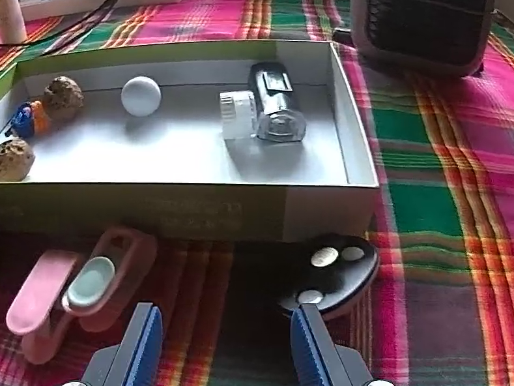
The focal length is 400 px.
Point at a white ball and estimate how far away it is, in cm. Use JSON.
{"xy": [140, 95], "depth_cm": 24.3}
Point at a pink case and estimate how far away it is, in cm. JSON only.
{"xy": [31, 319], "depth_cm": 13.2}
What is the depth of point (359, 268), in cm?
14.2
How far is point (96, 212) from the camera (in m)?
0.173
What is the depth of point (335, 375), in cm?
8.3
